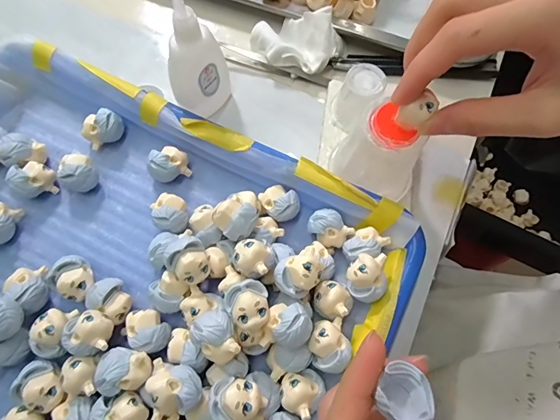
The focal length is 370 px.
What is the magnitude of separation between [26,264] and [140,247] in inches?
2.89

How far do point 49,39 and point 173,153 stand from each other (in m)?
0.170

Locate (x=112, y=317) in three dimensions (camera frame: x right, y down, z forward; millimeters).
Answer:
(-98, 63, 217)

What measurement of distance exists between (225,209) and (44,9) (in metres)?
0.258

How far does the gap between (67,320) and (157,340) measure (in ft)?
0.176

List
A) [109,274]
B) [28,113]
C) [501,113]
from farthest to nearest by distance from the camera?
[28,113]
[109,274]
[501,113]

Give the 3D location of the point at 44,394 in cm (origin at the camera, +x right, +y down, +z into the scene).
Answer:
(-12.8, 10.1, 20.3)

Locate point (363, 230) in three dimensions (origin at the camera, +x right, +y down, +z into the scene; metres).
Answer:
(0.055, 0.014, 0.242)

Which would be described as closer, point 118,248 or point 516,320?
point 118,248

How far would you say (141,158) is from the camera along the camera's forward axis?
275 mm

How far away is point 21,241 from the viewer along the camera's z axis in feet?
0.818

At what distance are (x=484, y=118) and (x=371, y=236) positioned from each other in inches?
3.64

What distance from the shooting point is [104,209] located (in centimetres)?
25.9

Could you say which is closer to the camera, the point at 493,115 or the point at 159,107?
the point at 493,115

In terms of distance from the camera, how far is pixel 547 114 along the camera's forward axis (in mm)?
169

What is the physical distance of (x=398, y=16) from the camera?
1.093 feet

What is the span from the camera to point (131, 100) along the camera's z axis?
263 millimetres

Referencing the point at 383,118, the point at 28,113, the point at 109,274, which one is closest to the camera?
the point at 383,118

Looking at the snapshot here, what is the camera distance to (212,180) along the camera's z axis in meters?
0.271

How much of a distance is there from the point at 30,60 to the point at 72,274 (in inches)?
6.65

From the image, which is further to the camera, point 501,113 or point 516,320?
point 516,320

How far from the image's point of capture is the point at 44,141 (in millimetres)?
279

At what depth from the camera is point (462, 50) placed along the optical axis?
0.553 ft
